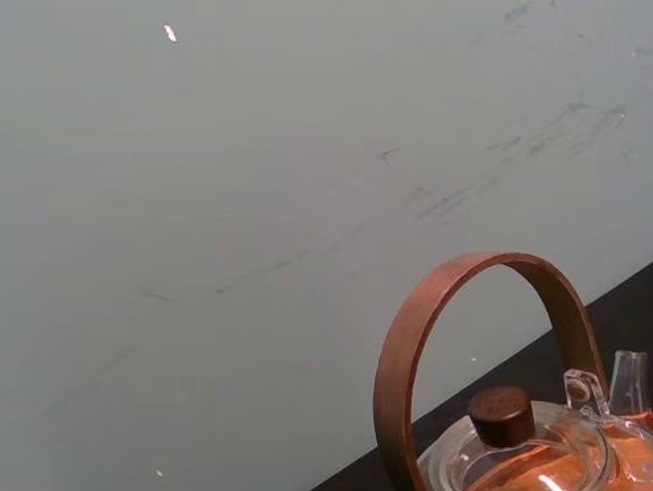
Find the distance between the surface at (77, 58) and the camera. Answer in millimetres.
Depth: 350 mm.
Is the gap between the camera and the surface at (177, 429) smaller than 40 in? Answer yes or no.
Yes
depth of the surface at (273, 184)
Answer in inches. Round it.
Looks like 16 in.
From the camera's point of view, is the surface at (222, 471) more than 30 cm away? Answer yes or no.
Yes
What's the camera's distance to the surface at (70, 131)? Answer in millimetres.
Depth: 353 mm.
